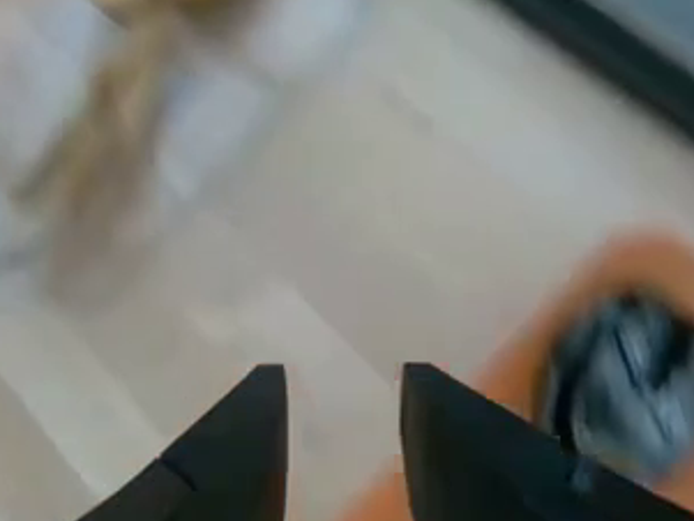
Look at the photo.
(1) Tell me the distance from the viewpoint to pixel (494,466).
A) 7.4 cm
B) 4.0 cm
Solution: A
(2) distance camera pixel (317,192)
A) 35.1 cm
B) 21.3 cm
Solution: A
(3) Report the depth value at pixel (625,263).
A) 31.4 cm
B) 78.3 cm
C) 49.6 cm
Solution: A
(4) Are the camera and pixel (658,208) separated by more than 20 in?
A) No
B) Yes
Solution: A
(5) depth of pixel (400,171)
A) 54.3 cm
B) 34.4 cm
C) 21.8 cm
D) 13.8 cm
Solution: B
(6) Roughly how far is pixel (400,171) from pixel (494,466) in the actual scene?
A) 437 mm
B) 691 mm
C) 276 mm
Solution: C
